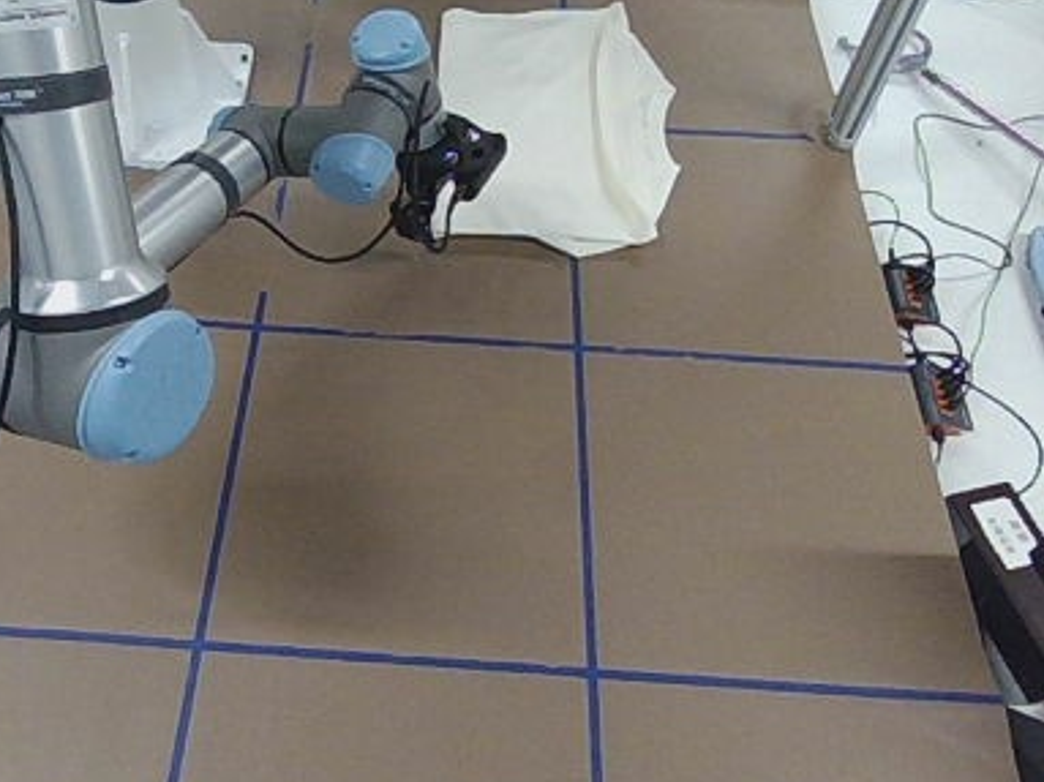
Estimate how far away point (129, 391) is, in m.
0.703
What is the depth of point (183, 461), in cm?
114.8
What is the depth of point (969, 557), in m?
1.108
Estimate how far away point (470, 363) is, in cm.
122.7
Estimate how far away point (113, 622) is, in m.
1.037
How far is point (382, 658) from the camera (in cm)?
101.6
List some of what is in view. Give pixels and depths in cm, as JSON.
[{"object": "grabber reach tool", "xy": [917, 58], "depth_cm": 169.1}]
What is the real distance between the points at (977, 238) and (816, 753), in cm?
89.4
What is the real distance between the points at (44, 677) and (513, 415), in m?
0.579
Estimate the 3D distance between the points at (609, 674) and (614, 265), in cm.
54.4
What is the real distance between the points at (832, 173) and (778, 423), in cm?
44.1
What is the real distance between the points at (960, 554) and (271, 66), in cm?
113.6
